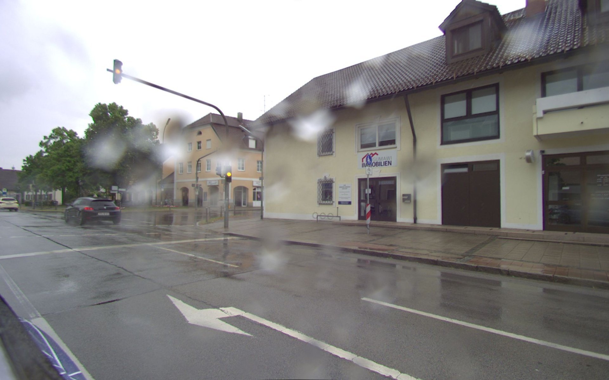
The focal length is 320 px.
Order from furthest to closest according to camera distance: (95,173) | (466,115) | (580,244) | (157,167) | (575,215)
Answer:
(157,167), (95,173), (575,215), (466,115), (580,244)

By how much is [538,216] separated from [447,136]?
175 inches

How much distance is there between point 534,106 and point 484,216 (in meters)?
4.25

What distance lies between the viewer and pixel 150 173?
42.0m

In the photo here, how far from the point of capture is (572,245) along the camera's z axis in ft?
30.4

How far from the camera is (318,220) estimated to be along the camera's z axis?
713 inches

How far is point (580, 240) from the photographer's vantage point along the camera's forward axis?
31.3 ft

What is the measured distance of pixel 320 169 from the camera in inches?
715

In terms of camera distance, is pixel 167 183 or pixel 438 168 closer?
pixel 438 168

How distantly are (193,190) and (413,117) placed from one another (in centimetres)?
3784

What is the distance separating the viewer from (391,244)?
9.92 metres

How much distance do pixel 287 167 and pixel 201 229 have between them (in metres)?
6.58

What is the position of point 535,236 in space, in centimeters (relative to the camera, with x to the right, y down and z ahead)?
(771, 152, 1037)

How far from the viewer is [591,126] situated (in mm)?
9460

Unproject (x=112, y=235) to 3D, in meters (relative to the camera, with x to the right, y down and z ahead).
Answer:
(-7.42, 1.78, 12.54)

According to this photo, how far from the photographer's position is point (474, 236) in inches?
449

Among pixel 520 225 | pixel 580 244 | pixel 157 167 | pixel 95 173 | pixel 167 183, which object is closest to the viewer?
pixel 580 244

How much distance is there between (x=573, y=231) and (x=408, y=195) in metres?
5.82

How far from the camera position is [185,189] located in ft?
164

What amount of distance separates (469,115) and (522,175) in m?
3.07

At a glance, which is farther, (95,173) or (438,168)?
(95,173)

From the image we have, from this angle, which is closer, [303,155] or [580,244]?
[580,244]

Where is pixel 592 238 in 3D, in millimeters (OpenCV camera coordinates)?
(8690, 1437, 9404)
